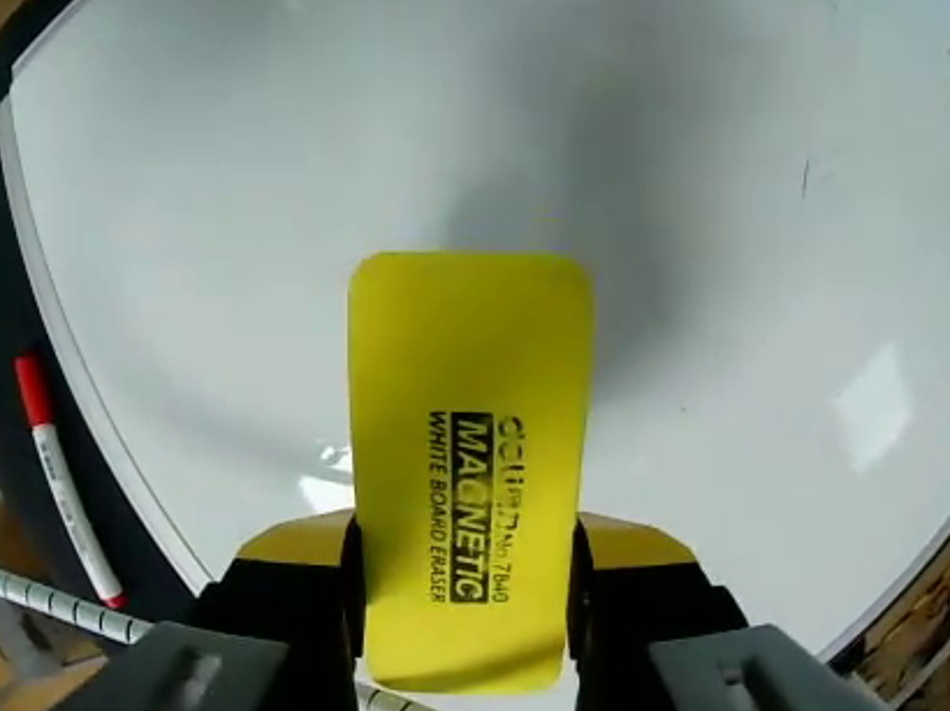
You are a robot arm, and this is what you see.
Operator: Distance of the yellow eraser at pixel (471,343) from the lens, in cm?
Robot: 10.0 centimeters
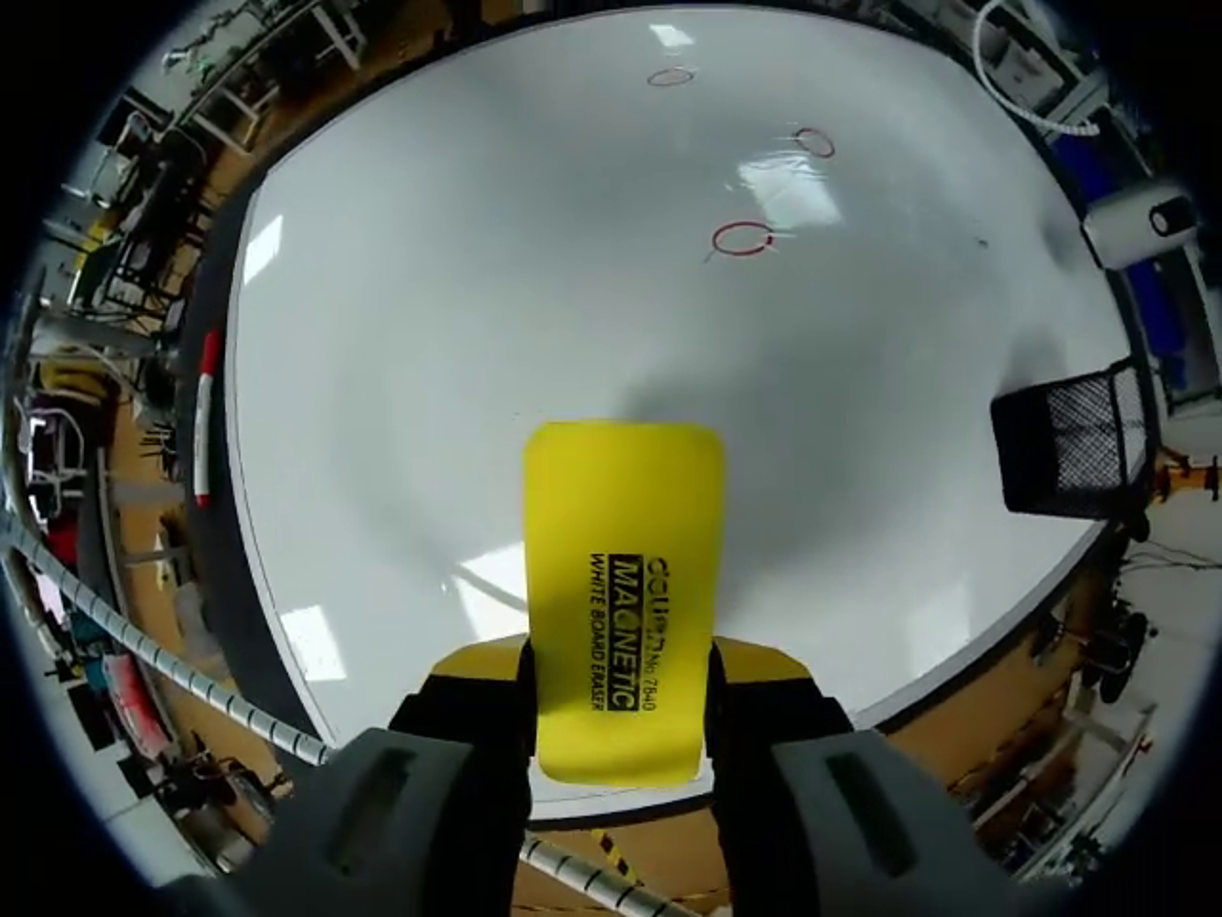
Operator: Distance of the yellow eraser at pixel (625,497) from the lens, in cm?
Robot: 9.8 centimeters
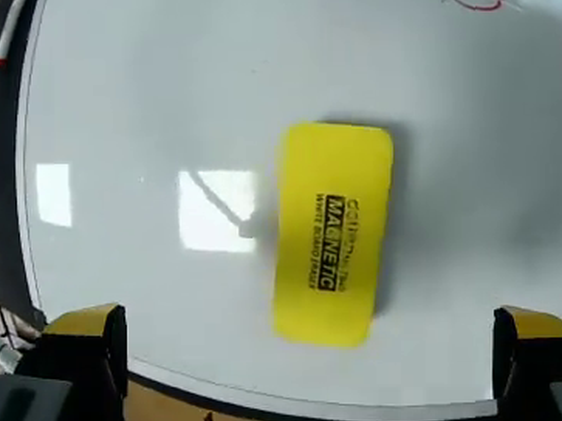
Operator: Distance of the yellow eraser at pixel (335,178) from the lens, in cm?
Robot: 14.5 centimeters
